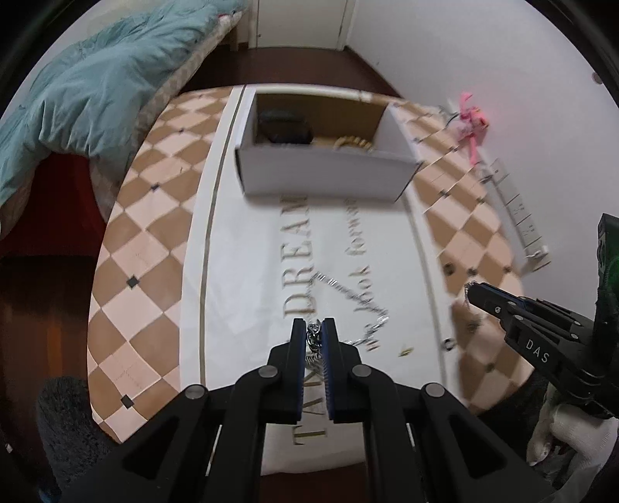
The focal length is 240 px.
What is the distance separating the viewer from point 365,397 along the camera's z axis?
70mm

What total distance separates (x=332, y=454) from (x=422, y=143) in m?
0.452

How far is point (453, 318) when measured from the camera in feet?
0.730

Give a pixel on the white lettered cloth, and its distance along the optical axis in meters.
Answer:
[252, 251], 0.224 meters

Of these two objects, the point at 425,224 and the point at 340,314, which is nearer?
the point at 340,314

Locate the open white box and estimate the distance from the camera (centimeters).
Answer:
(325, 171), 21.9 centimeters

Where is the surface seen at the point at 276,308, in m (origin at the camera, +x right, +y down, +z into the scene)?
(-0.031, 0.039, 0.205)

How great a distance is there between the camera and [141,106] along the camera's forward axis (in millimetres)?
288

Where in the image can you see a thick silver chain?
(314, 339)

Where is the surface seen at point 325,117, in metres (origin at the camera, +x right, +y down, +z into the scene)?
(0.019, -0.195, 0.274)

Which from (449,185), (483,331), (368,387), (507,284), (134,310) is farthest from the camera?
(449,185)

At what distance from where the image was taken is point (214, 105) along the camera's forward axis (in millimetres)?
318

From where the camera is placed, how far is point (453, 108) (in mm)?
745

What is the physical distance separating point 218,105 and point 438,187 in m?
0.380

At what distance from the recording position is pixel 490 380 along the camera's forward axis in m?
0.196

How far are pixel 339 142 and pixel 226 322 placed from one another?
0.263m

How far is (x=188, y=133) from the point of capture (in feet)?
0.928

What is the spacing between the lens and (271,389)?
0.074 metres

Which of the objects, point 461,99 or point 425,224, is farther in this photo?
point 461,99

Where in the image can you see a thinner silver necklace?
(365, 302)

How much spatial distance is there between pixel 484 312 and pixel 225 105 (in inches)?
19.47
